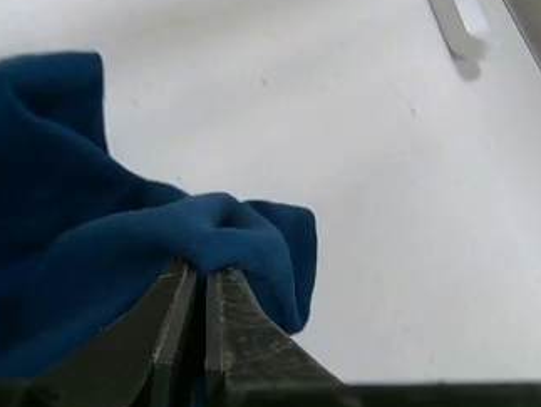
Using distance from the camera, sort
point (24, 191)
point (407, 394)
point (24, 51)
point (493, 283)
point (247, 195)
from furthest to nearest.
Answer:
point (493, 283) → point (247, 195) → point (24, 51) → point (24, 191) → point (407, 394)

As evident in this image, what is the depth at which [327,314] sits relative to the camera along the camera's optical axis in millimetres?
365

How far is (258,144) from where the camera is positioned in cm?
36.6

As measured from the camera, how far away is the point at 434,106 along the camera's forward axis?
1.537 feet

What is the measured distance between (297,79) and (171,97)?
9.0 cm

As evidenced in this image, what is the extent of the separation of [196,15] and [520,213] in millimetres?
285

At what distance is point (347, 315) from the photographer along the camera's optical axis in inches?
14.70

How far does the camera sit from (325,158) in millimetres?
394

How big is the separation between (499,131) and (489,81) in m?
0.041

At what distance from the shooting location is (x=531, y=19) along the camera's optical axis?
0.601 metres

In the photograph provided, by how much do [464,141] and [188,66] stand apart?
0.739ft

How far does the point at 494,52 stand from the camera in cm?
53.1

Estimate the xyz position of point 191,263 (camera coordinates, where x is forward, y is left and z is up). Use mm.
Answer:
(139, 17, -13)

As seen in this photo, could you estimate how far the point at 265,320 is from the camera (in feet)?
0.341

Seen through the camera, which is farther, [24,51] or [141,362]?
[24,51]

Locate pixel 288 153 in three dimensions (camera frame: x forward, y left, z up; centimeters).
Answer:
(37.8, -1.0, 2.9)

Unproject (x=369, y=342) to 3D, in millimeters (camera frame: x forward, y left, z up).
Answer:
(378, -56, -79)

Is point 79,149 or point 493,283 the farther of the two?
point 493,283

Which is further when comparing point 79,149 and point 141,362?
point 79,149

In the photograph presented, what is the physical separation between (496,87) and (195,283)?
44.6cm

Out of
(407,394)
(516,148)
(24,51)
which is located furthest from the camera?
(516,148)

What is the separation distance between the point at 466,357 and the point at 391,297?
2.80 inches

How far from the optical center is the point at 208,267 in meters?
0.142
